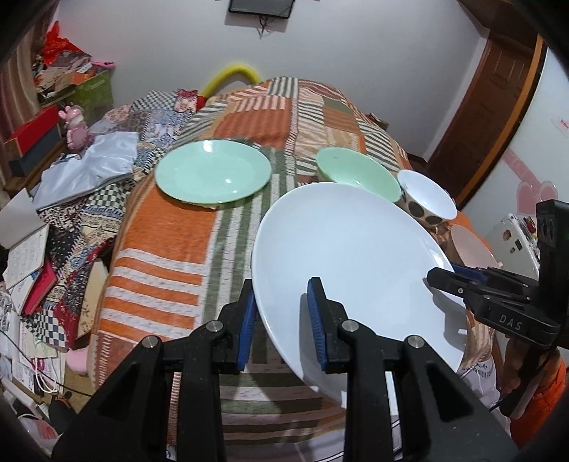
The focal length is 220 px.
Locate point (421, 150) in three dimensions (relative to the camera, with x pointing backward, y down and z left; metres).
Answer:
(-2.034, -0.907, -1.566)

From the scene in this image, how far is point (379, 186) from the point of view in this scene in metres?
0.345

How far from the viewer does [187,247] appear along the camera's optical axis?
0.226 m

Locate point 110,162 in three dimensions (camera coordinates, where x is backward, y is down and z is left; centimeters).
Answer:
(-44.9, -18.8, 49.5)

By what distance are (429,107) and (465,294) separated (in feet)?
7.672

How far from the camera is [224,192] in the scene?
0.979 ft

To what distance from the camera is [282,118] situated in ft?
1.654

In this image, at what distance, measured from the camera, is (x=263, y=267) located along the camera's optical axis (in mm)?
118

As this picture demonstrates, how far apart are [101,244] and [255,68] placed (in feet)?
4.950

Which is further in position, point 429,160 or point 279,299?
point 429,160

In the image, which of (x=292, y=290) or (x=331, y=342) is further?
(x=292, y=290)

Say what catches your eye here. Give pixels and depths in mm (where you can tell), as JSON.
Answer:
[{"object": "wooden door", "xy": [490, 103]}, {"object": "table", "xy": [160, 248], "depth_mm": 215}, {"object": "large white plate", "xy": [349, 256], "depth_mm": 162}, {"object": "pink toy", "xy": [76, 128]}, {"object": "mint green plate", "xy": [213, 170], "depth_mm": 333}]

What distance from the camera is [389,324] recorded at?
134 mm

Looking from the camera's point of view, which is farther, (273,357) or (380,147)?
(380,147)

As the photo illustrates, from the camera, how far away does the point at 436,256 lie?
0.602 ft

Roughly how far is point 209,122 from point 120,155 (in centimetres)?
31.8

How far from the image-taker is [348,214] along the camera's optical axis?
17.9cm

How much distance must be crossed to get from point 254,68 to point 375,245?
1592 millimetres
